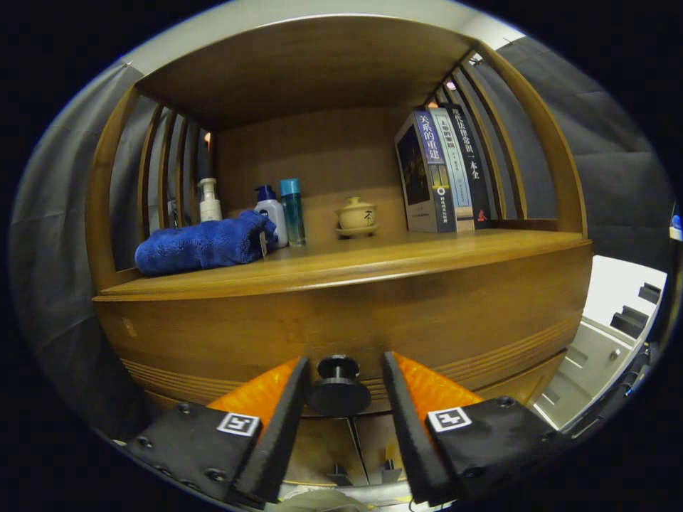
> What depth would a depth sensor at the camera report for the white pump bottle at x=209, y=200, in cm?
about 41.0 cm
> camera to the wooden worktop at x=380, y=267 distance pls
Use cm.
about 14.9 cm
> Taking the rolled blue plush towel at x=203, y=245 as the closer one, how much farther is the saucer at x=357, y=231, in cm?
about 20.1 cm
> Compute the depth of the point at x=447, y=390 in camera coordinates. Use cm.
about 8.2 cm
